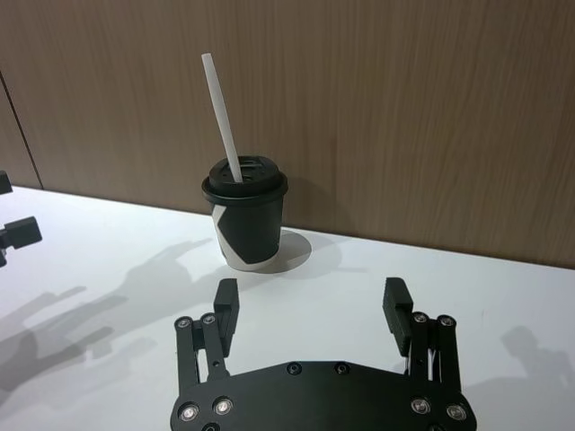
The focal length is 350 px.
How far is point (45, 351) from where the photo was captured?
0.979 feet

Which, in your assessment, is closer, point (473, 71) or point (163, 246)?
point (473, 71)

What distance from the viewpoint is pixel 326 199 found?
1.446 ft

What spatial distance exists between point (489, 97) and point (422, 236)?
16.7cm

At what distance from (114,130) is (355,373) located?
49.6 cm

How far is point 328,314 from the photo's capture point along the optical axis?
0.331 metres

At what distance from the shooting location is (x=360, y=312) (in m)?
0.333

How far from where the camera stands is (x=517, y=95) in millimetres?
326

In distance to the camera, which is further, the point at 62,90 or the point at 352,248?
the point at 62,90

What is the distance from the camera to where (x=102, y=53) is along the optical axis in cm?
44.5

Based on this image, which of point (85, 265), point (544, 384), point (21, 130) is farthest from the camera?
point (21, 130)

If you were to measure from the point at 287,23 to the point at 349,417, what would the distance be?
0.364 meters

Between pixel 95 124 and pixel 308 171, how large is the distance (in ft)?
1.045

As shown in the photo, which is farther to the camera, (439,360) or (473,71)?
(473,71)

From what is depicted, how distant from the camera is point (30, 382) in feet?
0.893

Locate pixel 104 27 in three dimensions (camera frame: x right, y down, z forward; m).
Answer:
(-0.226, -0.231, 0.428)

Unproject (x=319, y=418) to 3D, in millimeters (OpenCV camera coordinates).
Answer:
(9, 60, 103)

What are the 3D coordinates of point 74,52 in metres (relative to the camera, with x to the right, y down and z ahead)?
(-0.282, -0.214, 0.458)

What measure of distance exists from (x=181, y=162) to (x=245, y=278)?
0.668 ft

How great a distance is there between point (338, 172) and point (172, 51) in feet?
0.798

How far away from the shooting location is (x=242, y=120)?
16.82 inches

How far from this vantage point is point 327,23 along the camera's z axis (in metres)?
0.349

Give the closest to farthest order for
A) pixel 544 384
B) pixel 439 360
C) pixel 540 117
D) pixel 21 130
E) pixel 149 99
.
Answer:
pixel 439 360 → pixel 544 384 → pixel 540 117 → pixel 149 99 → pixel 21 130
